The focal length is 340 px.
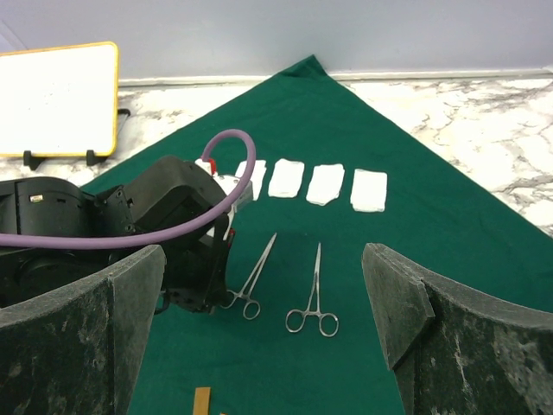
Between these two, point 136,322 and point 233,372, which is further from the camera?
point 233,372

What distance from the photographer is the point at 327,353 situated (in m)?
0.40

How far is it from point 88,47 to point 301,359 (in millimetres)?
664

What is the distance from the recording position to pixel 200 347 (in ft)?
1.42

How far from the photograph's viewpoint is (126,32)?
0.70m

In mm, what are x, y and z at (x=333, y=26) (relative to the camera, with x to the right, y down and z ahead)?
(99, -326, 602)

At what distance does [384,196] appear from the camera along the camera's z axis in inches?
19.66

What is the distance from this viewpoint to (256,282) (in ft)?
1.53

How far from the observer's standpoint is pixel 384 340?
12.3cm

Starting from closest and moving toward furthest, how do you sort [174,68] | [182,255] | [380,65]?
[182,255] → [380,65] → [174,68]

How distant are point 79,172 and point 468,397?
73.2 centimetres

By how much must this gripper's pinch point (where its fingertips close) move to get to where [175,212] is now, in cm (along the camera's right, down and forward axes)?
(-7.2, -1.6, 11.3)

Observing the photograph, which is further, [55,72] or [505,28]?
[55,72]

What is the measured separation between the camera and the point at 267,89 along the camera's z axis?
669 mm

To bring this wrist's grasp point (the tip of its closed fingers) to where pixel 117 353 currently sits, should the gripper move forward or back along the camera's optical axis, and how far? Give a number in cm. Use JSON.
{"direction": "back", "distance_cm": 4.6}

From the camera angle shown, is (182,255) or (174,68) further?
(174,68)

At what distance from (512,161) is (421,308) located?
20.18 inches

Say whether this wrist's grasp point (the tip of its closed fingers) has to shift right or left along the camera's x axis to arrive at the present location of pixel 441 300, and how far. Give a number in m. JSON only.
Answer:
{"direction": "right", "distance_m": 0.047}

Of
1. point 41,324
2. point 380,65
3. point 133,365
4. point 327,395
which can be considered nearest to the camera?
point 41,324

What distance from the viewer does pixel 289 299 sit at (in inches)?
17.54

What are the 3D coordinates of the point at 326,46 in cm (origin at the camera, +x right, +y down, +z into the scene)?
(9.0, -30.6, 63.7)

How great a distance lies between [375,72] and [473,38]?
0.17 metres

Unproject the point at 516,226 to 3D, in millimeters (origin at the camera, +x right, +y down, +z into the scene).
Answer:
(310, 23, 438)

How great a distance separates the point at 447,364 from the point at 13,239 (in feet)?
0.77

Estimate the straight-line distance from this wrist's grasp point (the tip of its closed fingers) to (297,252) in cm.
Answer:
33.4

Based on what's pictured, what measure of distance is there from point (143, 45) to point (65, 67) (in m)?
0.16

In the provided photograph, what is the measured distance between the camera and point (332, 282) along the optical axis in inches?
17.59
